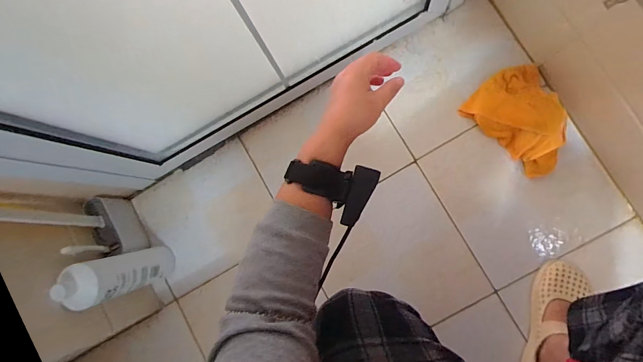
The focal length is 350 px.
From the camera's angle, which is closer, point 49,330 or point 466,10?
point 49,330

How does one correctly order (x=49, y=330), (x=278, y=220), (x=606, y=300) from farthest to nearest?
(x=49, y=330)
(x=606, y=300)
(x=278, y=220)

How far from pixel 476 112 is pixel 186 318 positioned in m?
0.769

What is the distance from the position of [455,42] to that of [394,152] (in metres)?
0.262

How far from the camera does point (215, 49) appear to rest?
2.702 feet

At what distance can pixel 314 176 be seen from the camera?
1.227ft

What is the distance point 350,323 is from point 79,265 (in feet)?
1.612

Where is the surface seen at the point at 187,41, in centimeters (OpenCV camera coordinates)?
(-28.7, -29.8, 74.7)

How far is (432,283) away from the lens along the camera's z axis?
69.7 cm

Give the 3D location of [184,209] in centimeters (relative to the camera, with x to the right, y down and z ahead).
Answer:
(-31.1, 6.4, 78.8)

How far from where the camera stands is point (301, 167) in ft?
1.215

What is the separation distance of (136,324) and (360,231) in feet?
1.776

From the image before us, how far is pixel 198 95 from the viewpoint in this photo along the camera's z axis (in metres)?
0.829

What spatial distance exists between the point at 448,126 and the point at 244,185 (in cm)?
44.4

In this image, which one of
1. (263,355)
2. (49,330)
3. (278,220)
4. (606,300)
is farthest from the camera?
(49,330)

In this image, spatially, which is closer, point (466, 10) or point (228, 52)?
point (466, 10)

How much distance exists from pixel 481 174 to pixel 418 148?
13.3 cm

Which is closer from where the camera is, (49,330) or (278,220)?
(278,220)

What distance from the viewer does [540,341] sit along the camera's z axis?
62.5cm

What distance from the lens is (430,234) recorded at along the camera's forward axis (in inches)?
27.66

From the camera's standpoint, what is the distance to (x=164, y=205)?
2.614 ft

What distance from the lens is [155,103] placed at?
2.288ft

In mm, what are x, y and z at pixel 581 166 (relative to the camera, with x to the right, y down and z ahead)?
(489, -27, 655)
